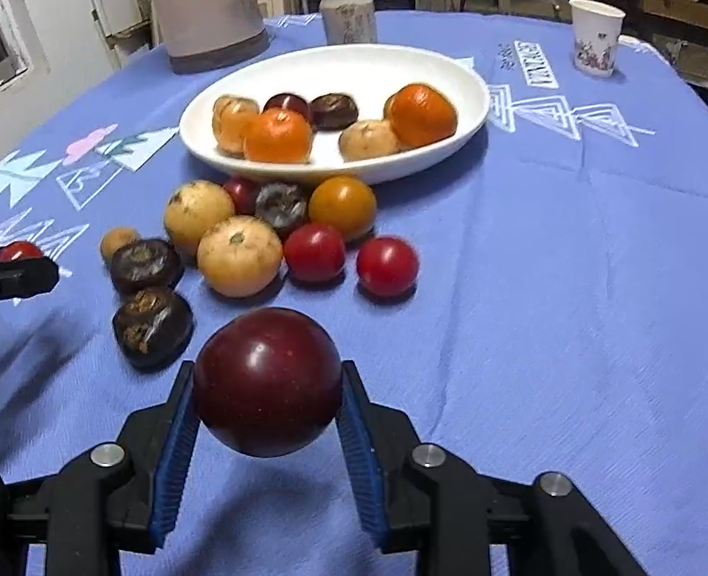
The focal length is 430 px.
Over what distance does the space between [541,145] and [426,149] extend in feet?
0.429

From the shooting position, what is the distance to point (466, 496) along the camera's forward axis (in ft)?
0.227

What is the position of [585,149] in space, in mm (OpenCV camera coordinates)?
(196, -107, 308)

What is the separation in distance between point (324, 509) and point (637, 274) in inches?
8.31

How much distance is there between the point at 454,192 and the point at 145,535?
0.266 m

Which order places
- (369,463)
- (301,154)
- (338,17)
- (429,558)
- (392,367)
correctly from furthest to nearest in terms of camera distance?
(338,17) → (301,154) → (392,367) → (369,463) → (429,558)

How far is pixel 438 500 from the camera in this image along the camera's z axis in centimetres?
6.9

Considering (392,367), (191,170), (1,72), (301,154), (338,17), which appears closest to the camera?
(392,367)

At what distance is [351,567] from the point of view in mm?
133

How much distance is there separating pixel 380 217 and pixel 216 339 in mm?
181

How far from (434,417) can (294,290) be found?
0.333 ft

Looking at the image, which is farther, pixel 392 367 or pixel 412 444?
pixel 392 367

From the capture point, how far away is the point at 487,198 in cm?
27.4

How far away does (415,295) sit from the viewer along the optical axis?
8.79 inches

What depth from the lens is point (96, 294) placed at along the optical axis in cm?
23.9

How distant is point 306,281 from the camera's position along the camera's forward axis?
235mm

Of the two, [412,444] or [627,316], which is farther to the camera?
[627,316]

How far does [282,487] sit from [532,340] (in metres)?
0.131

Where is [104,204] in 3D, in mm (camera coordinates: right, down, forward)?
(-205, -70, 311)

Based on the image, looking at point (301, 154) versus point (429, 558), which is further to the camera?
point (301, 154)

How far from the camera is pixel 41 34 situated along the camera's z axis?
1005 mm

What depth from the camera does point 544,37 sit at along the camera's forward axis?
1.721 feet

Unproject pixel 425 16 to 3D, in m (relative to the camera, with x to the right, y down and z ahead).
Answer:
(0.139, -0.436, 0.605)
